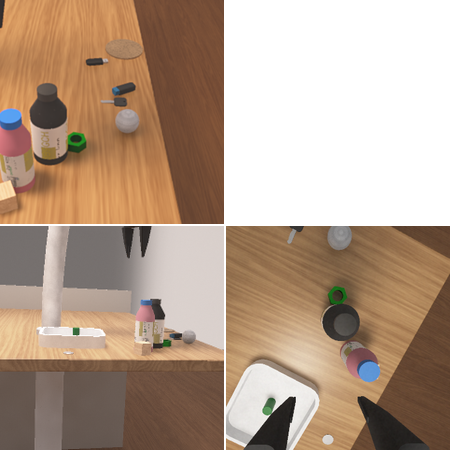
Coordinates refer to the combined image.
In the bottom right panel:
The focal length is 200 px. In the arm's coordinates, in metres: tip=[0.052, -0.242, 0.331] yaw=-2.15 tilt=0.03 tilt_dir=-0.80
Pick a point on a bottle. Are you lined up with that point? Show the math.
Bottle: at (359, 361)
Spot straight below the gripper: (319, 347)
Offset right in the picture ≈ 0.057 m
Offset up in the picture ≈ 0.000 m
Picture right, in the arm's axes = (cos(yaw), sin(yaw)) = (cos(-2.15), sin(-2.15)) = (-0.547, -0.837)
Picture up, in the arm's axes = (-sin(yaw), cos(yaw)) = (0.837, -0.547)
Move = offset right × picture right + offset up × picture up = 0.057 × (-0.547, -0.837) + 0.000 × (0.837, -0.547) = (-0.031, -0.048) m
New position = tip + move = (0.052, -0.242) + (-0.031, -0.048) = (0.021, -0.290) m
Distance to move = √((-0.031)² + (-0.048)²) = 0.057 m
Lined up (within 0.02 m)? 0.057 ≥ 0.02, so no
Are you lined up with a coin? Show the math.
Coin: at (328, 439)
Spot straight below the gripper: (319, 347)
Offset right in the picture ≈ 0.021 m
Offset up in the picture ≈ -0.209 m
Picture right, in the arm's axes = (cos(yaw), sin(yaw)) = (cos(-2.15), sin(-2.15)) = (-0.547, -0.837)
Picture up, in the arm's axes = (-sin(yaw), cos(yaw)) = (0.837, -0.547)
Move = offset right × picture right + offset up × picture up = 0.021 × (-0.547, -0.837) + (-0.209) × (0.837, -0.547) = (-0.186, 0.097) m
New position = tip + move = (0.052, -0.242) + (-0.186, 0.097) = (-0.134, -0.145) m
Distance to move = √((-0.186)² + 0.097²) = 0.210 m
Lined up (within 0.02 m)? 0.210 ≥ 0.02, so no
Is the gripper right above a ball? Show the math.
Ball: at (339, 236)
Spot straight below the gripper: (319, 347)
Offset right in the picture ≈ 0.031 m
Offset up in the picture ≈ 0.195 m
Picture right, in the arm's axes = (cos(yaw), sin(yaw)) = (cos(-2.15), sin(-2.15)) = (-0.547, -0.837)
Picture up, in the arm's axes = (-sin(yaw), cos(yaw)) = (0.837, -0.547)
Move = offset right × picture right + offset up × picture up = 0.031 × (-0.547, -0.837) + 0.195 × (0.837, -0.547) = (0.146, -0.133) m
New position = tip + move = (0.052, -0.242) + (0.146, -0.133) = (0.198, -0.375) m
Distance to move = √(0.146² + (-0.133)²) = 0.197 m
Lined up (within 0.02 m)? 0.197 ≥ 0.02, so no
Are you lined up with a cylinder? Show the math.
Cylinder: at (269, 406)
Spot straight below the gripper: (319, 347)
Offset right in the picture ≈ -0.096 m
Offset up in the picture ≈ -0.108 m
Picture right, in the arm's axes = (cos(yaw), sin(yaw)) = (cos(-2.15), sin(-2.15)) = (-0.547, -0.837)
Picture up, in the arm's axes = (-sin(yaw), cos(yaw)) = (0.837, -0.547)
Move = offset right × picture right + offset up × picture up = -0.096 × (-0.547, -0.837) + (-0.108) × (0.837, -0.547) = (-0.038, 0.139) m
New position = tip + move = (0.052, -0.242) + (-0.038, 0.139) = (0.014, -0.103) m
Distance to move = √((-0.038)² + 0.139²) = 0.144 m
Lined up (within 0.02 m)? 0.144 ≥ 0.02, so no
